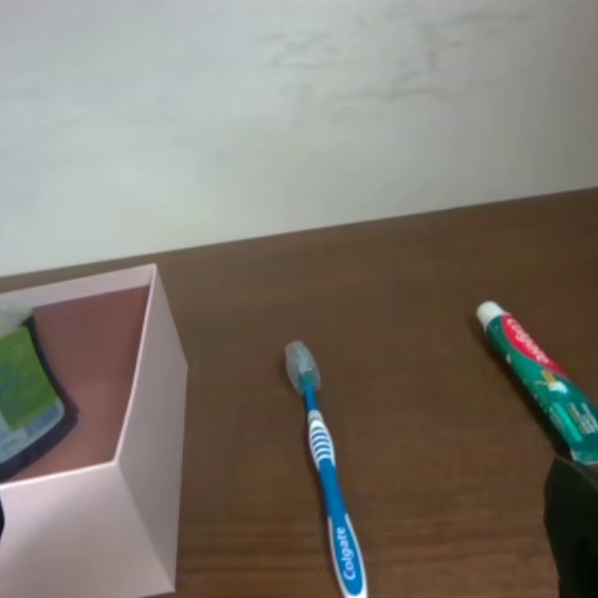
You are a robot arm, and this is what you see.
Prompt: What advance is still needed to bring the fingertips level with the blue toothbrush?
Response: 9.7 inches

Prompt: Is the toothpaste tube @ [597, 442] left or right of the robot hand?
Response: right

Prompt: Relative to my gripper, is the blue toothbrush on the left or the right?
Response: right

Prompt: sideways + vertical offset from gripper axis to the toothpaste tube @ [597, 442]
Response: right by 7.0 inches / down by 4.6 inches

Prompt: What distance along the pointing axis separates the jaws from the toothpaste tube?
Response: 6.1 inches

